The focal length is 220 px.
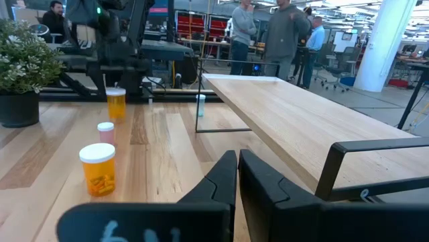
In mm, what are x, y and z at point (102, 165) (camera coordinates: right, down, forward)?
(-156, 58, 297)

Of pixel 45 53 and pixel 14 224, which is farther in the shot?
pixel 45 53

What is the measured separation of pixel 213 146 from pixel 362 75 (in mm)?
4450

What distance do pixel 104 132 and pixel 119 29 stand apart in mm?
277

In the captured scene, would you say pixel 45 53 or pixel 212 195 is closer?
pixel 212 195

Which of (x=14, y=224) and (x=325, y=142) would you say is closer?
(x=325, y=142)

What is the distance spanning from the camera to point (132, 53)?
53.0 cm

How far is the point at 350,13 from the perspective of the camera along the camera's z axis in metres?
3.93

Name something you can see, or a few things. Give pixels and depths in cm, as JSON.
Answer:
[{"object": "table", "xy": [248, 101], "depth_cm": 32.8}]

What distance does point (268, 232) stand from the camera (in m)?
0.06

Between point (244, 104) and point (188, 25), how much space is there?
10.855 ft

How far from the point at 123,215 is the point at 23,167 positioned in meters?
0.45

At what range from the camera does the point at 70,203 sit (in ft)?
0.98

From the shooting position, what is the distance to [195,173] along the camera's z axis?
15.48 inches

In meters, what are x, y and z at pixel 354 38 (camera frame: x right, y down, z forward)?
(2.552, -1.561, 3.969)

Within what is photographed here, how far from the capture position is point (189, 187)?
357 millimetres

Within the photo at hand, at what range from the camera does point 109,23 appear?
49.4 cm

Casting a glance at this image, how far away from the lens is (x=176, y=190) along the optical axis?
13.64 inches
